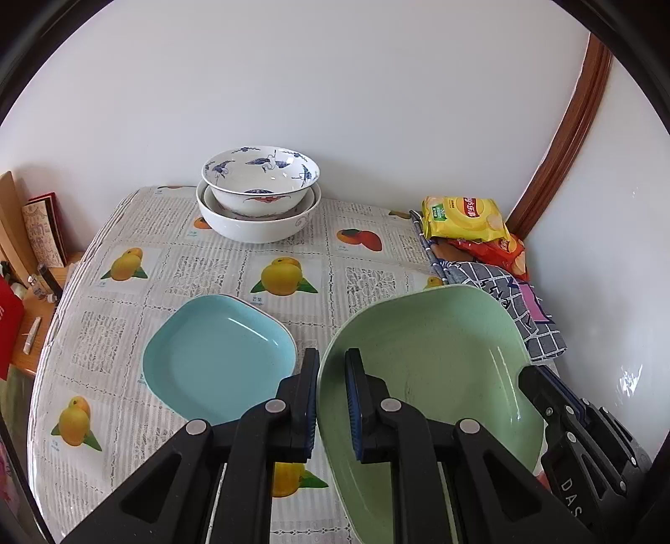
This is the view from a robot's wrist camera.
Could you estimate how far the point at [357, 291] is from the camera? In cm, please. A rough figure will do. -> About 37 cm from the camera.
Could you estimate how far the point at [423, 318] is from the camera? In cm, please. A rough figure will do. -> About 15 cm from the camera.
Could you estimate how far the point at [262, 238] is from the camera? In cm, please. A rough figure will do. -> About 34 cm from the camera.
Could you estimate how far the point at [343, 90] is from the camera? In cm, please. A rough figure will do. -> About 35 cm from the camera.
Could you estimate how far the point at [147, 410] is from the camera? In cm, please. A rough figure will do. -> About 20 cm from the camera.
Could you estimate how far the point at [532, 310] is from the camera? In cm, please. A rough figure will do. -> About 39 cm from the camera.
